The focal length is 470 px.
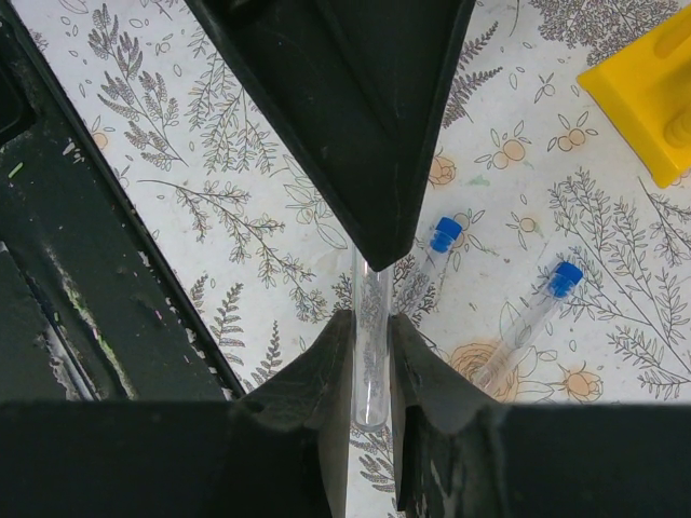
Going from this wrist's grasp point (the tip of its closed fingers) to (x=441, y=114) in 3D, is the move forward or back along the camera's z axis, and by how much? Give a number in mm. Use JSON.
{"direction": "back", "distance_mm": 33}

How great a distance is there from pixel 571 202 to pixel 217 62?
21.8 cm

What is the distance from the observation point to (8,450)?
0.033 metres

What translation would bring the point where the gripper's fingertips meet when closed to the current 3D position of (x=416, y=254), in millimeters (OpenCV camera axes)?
(30, -23, 106)

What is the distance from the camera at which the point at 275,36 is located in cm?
10.4

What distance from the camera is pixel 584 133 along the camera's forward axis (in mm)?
256

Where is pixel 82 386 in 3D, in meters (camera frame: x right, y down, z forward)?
(-0.140, 0.069, 0.256)

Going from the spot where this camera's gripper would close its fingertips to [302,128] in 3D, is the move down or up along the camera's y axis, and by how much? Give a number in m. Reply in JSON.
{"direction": "up", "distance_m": 0.051}

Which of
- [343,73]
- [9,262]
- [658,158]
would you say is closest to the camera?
[343,73]

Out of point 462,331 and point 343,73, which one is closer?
point 343,73

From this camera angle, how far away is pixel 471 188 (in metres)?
0.257

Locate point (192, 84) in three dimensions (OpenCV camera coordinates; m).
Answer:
(-0.088, -0.101, 0.277)

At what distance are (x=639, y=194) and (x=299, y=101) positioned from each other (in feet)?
0.735

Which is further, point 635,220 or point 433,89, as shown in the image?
point 635,220

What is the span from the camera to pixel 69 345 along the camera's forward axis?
0.262m

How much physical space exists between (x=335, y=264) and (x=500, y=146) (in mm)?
114

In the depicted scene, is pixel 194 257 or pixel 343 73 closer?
pixel 343 73

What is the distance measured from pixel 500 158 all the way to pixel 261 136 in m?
0.136

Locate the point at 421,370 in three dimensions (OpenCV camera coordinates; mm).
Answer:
(15, 22, 92)

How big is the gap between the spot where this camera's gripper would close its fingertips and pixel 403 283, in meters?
0.107

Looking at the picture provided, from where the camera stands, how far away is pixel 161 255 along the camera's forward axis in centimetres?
26.8

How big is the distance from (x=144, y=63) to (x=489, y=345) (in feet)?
0.839

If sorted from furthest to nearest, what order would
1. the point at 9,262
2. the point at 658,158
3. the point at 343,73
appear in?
1. the point at 9,262
2. the point at 658,158
3. the point at 343,73

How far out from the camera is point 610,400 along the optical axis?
24.7 centimetres

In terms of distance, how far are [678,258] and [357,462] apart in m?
0.207

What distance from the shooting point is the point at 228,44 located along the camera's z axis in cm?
9.8

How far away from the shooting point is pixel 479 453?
36 millimetres
